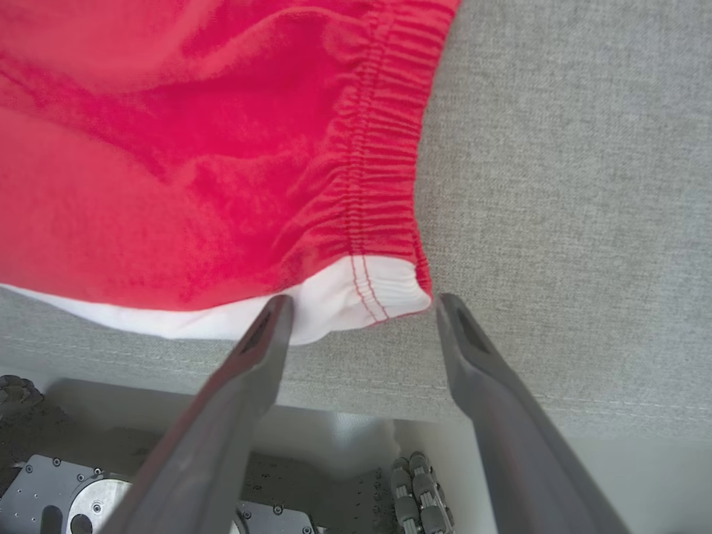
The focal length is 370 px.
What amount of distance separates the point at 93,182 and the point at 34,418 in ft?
1.403

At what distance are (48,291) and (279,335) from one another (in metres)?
0.101

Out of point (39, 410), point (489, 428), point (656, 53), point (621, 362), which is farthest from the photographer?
point (39, 410)

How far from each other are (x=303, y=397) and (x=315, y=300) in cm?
5.9

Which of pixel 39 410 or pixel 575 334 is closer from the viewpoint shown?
pixel 575 334

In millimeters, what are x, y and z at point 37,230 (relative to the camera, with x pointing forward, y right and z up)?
(128, -110, 13)

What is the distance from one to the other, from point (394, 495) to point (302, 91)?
35.4 cm

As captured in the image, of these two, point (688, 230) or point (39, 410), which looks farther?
point (39, 410)

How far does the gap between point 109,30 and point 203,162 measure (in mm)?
53

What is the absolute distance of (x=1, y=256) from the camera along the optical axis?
0.433ft

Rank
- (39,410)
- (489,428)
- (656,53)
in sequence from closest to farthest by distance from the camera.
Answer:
(489,428)
(656,53)
(39,410)

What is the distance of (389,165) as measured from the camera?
11.1 cm

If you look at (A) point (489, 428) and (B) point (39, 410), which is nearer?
(A) point (489, 428)

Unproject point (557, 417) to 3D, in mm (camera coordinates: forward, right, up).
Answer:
(139, 80, -60)

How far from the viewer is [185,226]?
12.4cm

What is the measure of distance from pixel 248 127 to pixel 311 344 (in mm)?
81

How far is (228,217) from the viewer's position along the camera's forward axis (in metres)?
0.122

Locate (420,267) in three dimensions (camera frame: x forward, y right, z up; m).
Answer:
(0.114, 0.021, 0.000)

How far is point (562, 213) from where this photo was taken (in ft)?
0.388

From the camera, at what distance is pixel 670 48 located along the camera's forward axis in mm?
108

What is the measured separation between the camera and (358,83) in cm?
10.8

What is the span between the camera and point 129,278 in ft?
0.422

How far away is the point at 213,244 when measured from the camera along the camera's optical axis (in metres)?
0.124
